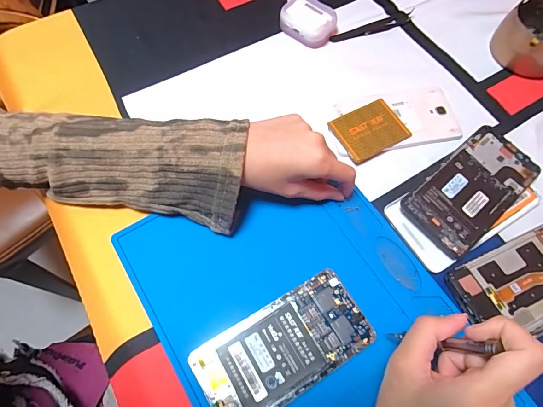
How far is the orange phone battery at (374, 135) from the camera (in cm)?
38.8
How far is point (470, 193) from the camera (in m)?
0.36
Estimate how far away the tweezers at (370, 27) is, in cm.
46.0
